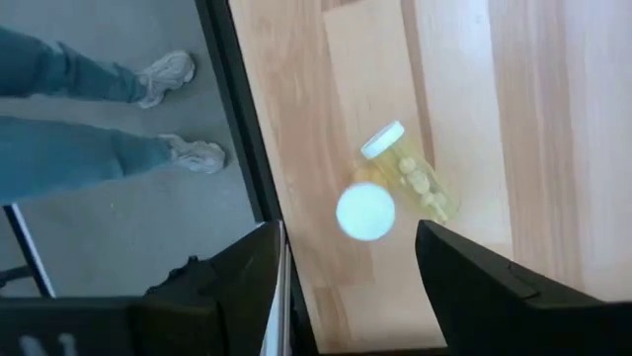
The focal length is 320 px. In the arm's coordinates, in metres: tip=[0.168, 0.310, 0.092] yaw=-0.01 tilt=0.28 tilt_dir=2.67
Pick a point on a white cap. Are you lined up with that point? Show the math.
White cap: pixel (365, 209)
Where the gripper would land: (362, 203)
Offset right in the image ≈ 0.001 m
Offset up in the image ≈ -0.003 m
Image right, in the arm's axes = (cos(yaw), sin(yaw)) = (cos(-0.01), sin(-0.01)) = (1.000, -0.010)
Image up, in the arm's axes = (-sin(yaw), cos(yaw)) = (0.010, 1.000)
Move = offset right * image right + offset up * image up = 0.001 * (1.000, -0.010) + (-0.003) * (0.010, 1.000) = (0.001, -0.003) m
Goal = tip + move = (0.168, 0.310) + (0.001, -0.003) = (0.169, 0.307) m
Length of the move = sqrt(0.001^2 + (-0.003)^2) = 0.003 m
Lined up (within 0.02 m)? 0.003 < 0.02, so yes
